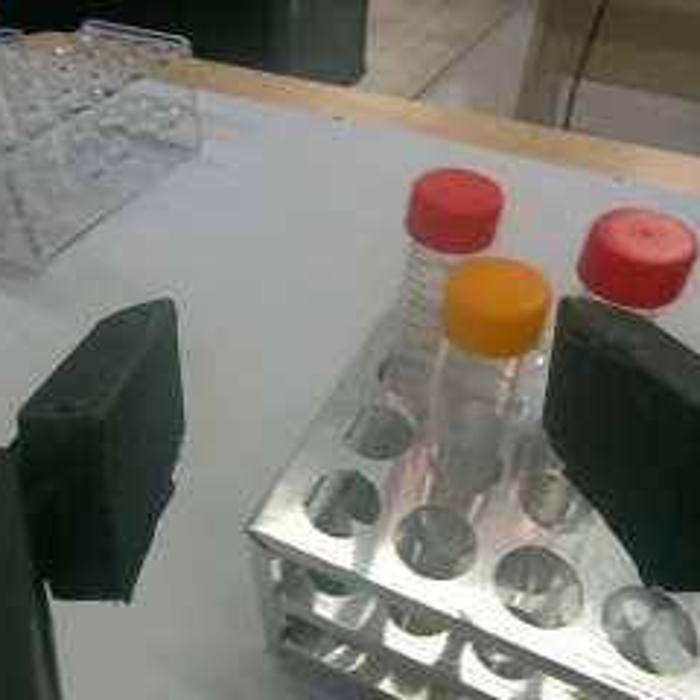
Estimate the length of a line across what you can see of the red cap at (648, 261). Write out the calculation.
Actual size ~ 2.0 cm
Opposite edges: (586, 239), (688, 276)
Size in pixels = sqrt((688 - 586)**2 + (276 - 239)**2) = 109 px
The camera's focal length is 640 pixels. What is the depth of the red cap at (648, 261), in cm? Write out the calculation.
Distance from the camera = focal length * actual size / size in pixels = 640 * 2.0 / 109 = 11.7 cm
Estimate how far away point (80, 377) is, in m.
0.078
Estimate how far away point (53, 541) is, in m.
0.073
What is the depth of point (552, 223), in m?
0.374
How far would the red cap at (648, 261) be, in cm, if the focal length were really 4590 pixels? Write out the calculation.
Distance from the camera = focal length * actual size / size in pixels = 4590 * 2.0 / 109 = 84.2 cm
